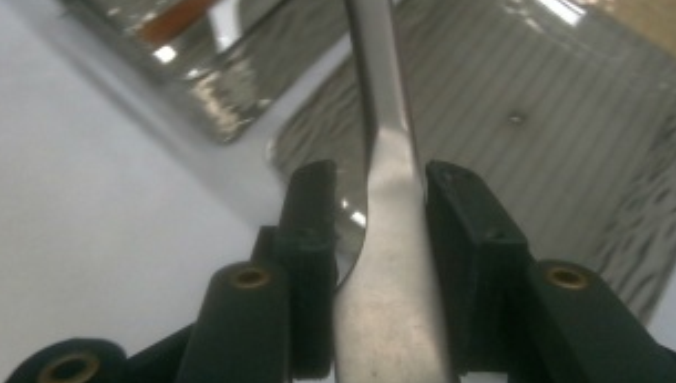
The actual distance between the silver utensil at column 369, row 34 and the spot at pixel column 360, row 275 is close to 44 mm.
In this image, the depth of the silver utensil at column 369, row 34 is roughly 88 mm.
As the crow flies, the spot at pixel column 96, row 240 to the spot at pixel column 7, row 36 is 149 mm.
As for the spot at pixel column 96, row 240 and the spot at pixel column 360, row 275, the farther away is the spot at pixel column 96, row 240.
